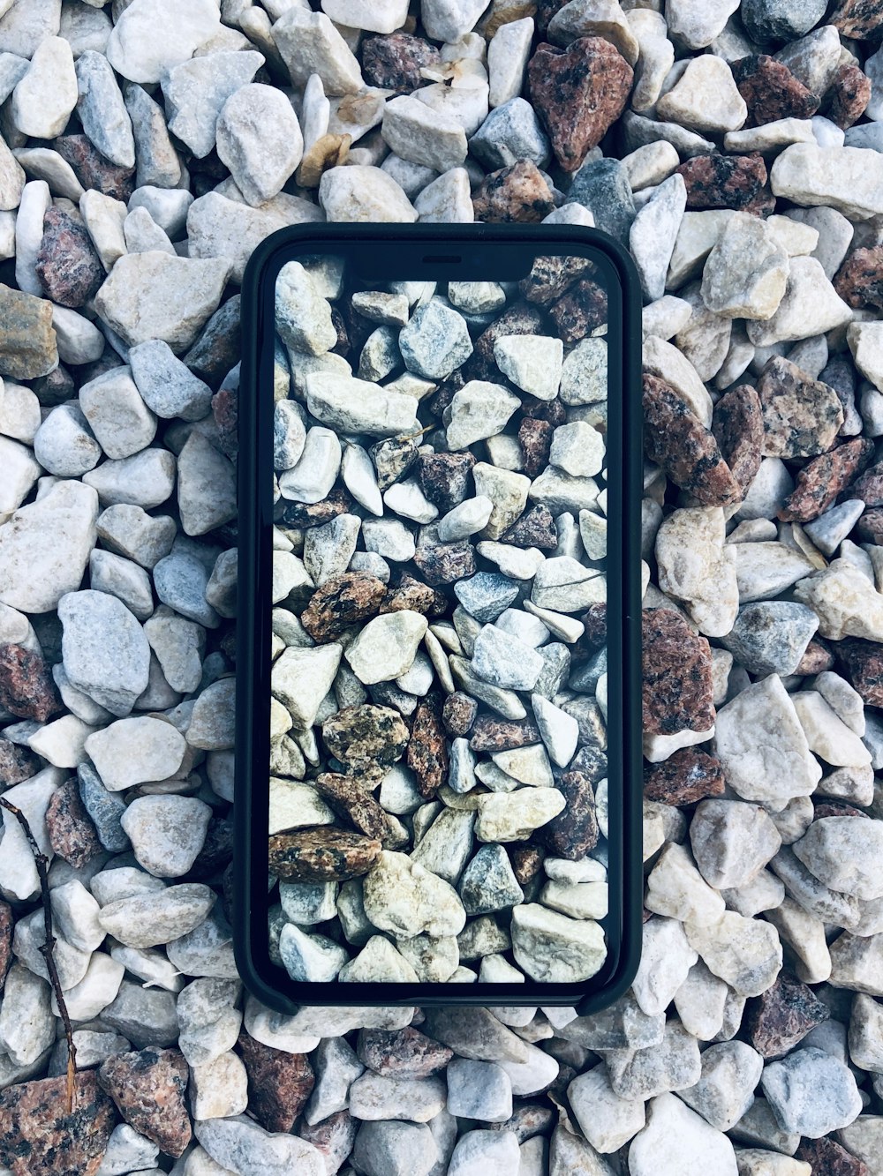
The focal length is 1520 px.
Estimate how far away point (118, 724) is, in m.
0.30
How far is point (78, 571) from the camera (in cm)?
30.4
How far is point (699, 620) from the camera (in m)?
0.31
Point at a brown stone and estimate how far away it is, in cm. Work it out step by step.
Position in the image: (578, 94)
Edge pixels: (567, 170), (586, 36)
Apparent size = √((586 - 567)² + (170 - 36)²) = 135 px
True size ≈ 2.8 cm
Depth = focal length · true size / apparent size = 1520 · 2.8 / 135 = 31.5 cm
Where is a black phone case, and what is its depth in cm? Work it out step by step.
Position in the image: (257, 600)
Edge pixels: (433, 229), (445, 999)
Apparent size = √((445 - 433)² + (999 - 229)²) = 770 px
True size ≈ 14.9 cm
Depth = focal length · true size / apparent size = 1520 · 14.9 / 770 = 29.4 cm
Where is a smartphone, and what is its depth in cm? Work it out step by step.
Position in the image: (441, 617)
Edge pixels: (434, 999), (441, 229)
Apparent size = √((441 - 434)² + (999 - 229)²) = 770 px
True size ≈ 14.8 cm
Depth = focal length · true size / apparent size = 1520 · 14.8 / 770 = 29.2 cm
